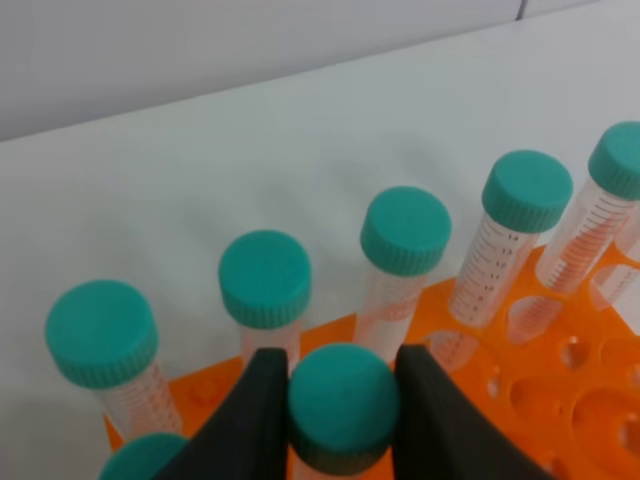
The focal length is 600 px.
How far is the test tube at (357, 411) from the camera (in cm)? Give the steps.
Actual size: about 1.9 cm
Endpoints: (288, 411), (398, 411)
Size in pixels = 398 - 288 = 110 px
Distance = focal length * actual size / size in pixels = 600 * 1.9 / 110 = 10.4 cm
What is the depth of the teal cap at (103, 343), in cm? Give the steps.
Actual size: about 2.2 cm
Endpoints: (86, 283), (115, 385)
Size in pixels = sqrt((115 - 86)^2 + (385 - 283)^2) = 106 px
Distance = focal length * actual size / size in pixels = 600 * 2.2 / 106 = 12.5 cm
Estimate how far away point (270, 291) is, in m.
0.133
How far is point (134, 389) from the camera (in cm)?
13.5
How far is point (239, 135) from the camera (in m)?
0.333
